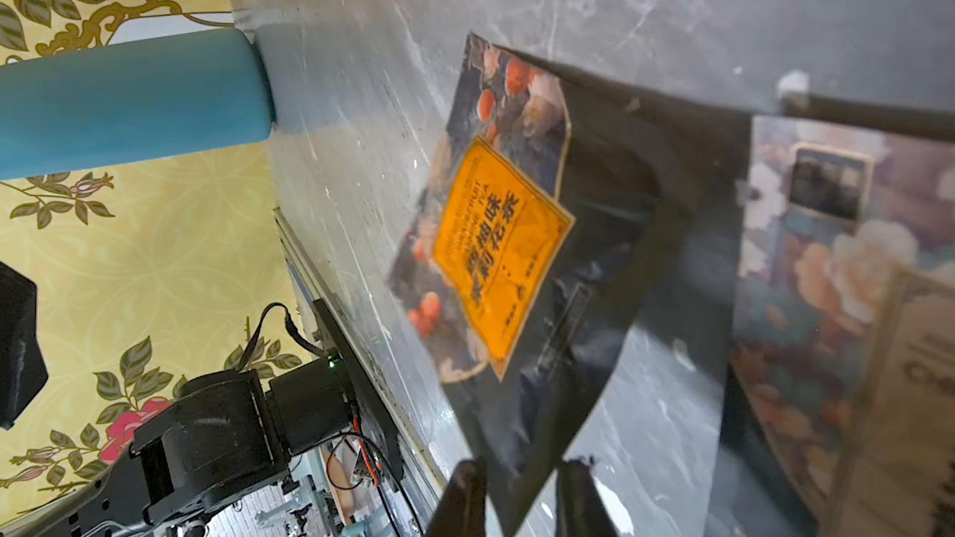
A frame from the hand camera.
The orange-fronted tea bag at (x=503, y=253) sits four centimetres from the gripper's fingertips.
